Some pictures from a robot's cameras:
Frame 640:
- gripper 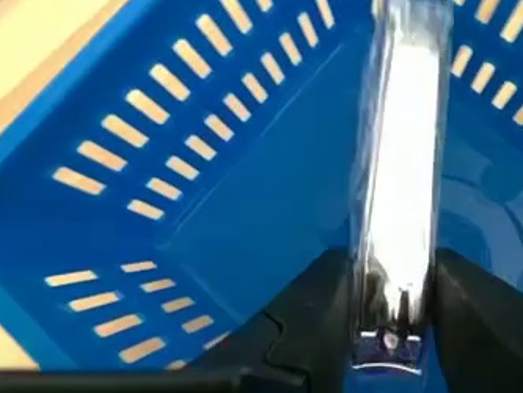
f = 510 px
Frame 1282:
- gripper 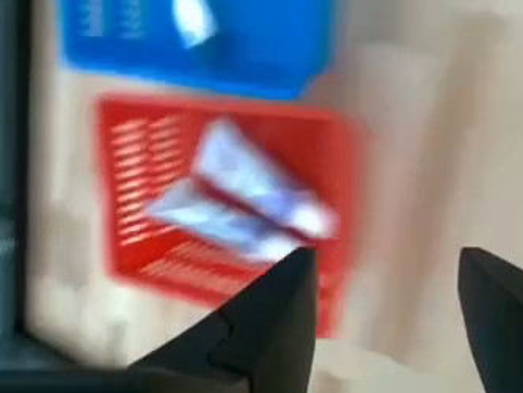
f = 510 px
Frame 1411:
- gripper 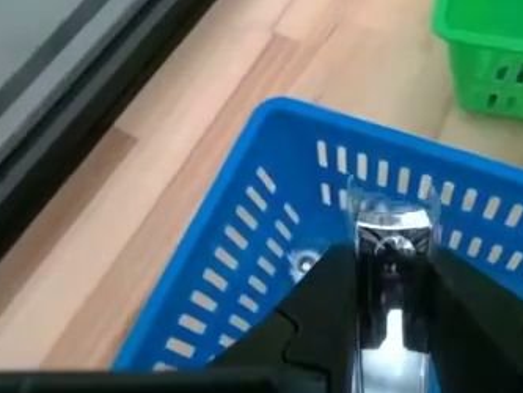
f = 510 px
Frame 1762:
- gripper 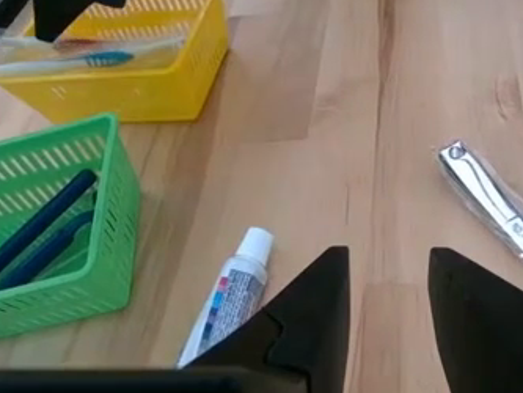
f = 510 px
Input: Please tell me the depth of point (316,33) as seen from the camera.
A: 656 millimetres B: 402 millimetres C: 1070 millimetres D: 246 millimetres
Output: B
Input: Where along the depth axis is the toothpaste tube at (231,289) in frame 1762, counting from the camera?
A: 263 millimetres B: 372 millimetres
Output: A
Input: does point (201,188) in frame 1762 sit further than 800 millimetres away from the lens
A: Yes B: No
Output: B
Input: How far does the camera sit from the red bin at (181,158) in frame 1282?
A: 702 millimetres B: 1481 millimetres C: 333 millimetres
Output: C
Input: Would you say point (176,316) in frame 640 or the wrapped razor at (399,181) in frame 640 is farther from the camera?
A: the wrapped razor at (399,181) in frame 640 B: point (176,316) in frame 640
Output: B
